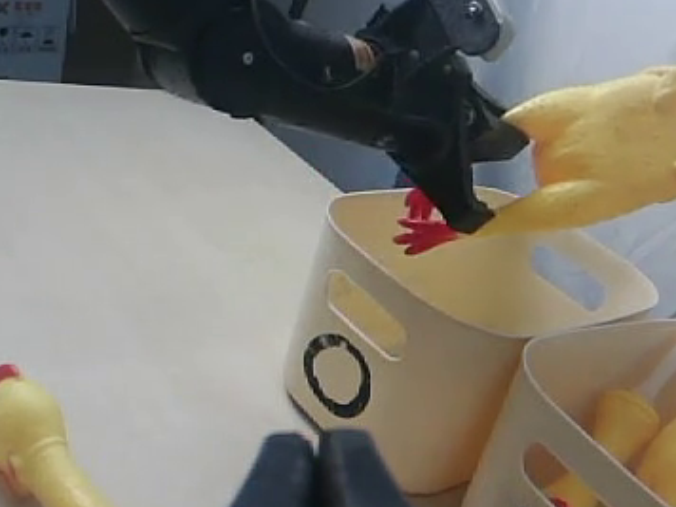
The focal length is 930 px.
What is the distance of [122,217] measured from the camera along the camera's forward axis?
83.3 cm

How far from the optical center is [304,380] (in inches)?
25.96

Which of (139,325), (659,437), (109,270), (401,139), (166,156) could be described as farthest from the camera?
(166,156)

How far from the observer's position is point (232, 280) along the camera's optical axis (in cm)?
79.9

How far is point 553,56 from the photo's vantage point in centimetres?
104.7

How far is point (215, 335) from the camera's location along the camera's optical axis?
717 mm

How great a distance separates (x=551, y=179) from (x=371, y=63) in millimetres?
123

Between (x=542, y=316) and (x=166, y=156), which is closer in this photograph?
(x=542, y=316)

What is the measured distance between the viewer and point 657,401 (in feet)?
2.136

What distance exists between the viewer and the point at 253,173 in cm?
100.9

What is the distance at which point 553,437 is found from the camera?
0.506 metres

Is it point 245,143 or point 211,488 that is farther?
point 245,143

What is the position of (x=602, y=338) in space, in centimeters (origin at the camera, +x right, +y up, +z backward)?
(17.3, -5.6, -61.8)

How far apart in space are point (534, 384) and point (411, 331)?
91mm

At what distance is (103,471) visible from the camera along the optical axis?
0.555m

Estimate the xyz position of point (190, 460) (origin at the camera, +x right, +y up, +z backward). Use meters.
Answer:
(-0.093, -0.130, -0.587)

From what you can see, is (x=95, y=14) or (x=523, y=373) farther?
(x=95, y=14)

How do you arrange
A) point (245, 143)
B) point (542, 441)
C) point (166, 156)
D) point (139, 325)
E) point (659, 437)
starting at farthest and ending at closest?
point (245, 143) → point (166, 156) → point (139, 325) → point (659, 437) → point (542, 441)

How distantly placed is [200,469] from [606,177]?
0.300 m

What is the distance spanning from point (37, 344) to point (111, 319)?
0.066 meters

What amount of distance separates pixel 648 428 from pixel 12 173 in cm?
57.3

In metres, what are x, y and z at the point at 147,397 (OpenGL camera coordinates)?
(-0.128, -0.097, -0.627)

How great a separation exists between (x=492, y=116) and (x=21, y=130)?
1.888ft
